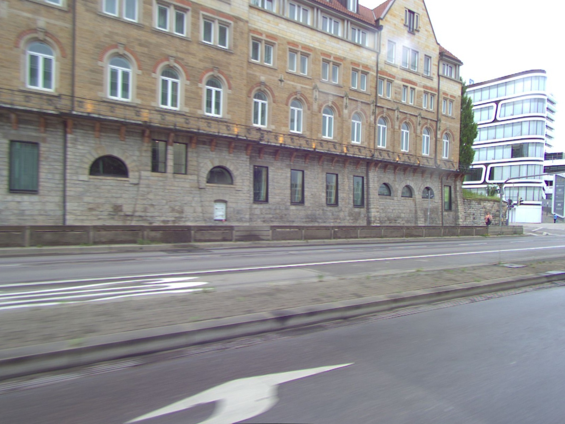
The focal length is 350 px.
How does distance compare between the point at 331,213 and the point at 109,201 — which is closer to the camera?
the point at 109,201

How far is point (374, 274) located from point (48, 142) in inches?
653

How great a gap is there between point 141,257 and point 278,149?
13627 mm

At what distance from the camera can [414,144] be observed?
1225 inches

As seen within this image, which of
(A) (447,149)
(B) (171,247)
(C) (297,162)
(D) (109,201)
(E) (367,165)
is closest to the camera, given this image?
(B) (171,247)

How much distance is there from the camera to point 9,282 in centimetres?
707

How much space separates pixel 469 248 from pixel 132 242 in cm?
1550

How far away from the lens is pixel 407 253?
1427cm

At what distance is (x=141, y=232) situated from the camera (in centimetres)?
1508

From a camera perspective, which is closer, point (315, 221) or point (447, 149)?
point (315, 221)

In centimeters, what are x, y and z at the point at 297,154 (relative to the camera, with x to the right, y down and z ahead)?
(107, -384, 2430)

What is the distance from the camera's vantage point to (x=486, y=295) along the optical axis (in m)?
7.03

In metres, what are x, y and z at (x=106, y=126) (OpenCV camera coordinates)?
(-8.89, -4.16, 17.37)

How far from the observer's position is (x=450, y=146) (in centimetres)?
3396

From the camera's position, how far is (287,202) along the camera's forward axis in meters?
23.7

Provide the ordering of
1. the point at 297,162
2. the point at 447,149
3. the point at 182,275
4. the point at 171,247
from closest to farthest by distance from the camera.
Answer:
1. the point at 182,275
2. the point at 171,247
3. the point at 297,162
4. the point at 447,149

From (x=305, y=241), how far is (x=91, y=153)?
11.8 meters

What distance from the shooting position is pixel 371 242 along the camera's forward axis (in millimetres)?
19316

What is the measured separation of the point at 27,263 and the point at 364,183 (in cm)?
2293

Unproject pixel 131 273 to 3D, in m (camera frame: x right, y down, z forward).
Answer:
(-3.74, 1.46, 8.50)

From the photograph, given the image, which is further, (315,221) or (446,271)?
(315,221)

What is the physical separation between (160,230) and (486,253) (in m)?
14.0

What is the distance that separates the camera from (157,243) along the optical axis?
15.1 m
